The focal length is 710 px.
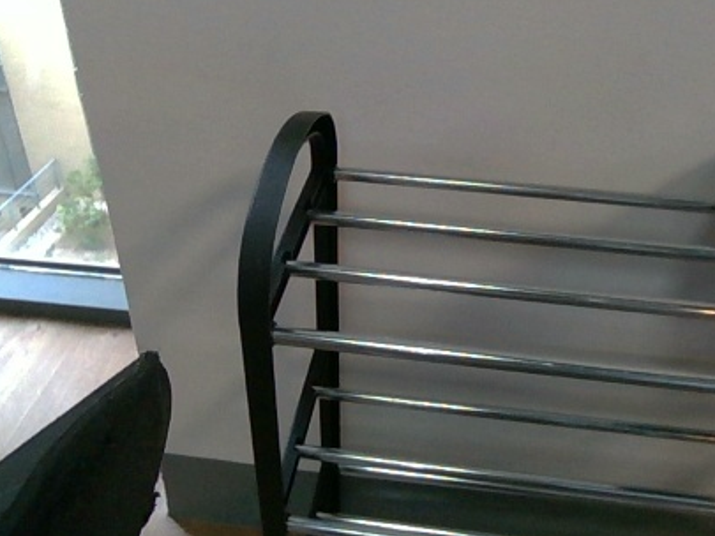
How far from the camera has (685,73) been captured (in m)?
0.480

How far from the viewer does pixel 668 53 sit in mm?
474

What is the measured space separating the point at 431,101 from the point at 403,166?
0.196ft

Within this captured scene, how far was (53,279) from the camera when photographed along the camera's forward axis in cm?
132.3

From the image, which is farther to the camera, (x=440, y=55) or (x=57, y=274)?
(x=57, y=274)

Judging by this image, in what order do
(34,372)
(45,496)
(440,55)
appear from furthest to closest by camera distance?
(34,372) → (440,55) → (45,496)

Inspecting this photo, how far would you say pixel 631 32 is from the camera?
47.0cm

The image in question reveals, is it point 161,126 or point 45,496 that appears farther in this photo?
point 161,126

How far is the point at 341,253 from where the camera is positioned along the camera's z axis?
59.9 cm

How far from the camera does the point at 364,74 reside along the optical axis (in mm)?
530

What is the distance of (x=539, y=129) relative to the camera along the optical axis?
1.704ft

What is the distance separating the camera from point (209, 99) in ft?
1.868

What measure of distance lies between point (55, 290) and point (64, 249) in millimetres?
77

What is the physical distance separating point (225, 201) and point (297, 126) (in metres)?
0.240

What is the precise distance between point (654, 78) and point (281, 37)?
0.275m

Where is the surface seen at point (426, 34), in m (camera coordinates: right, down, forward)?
(0.050, -0.170, 0.502)

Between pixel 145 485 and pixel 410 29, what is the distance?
0.458 meters

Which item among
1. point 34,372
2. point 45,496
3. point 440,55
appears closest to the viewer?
point 45,496

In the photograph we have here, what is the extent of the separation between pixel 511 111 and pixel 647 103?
0.098 m

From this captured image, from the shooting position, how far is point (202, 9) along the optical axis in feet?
1.723

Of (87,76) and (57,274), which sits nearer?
(87,76)

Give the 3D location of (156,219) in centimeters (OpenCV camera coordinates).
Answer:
(-18.0, -4.4, 63.8)

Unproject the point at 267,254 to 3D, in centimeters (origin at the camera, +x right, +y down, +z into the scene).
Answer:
(-4.4, -0.7, 34.6)
